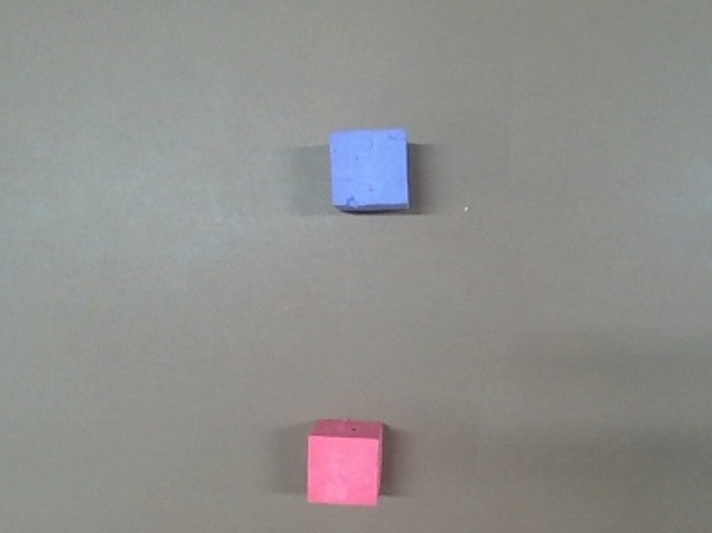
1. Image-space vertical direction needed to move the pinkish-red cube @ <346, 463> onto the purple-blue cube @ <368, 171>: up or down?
up
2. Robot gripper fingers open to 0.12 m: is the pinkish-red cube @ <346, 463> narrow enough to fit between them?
yep
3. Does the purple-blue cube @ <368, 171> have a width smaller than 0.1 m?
yep
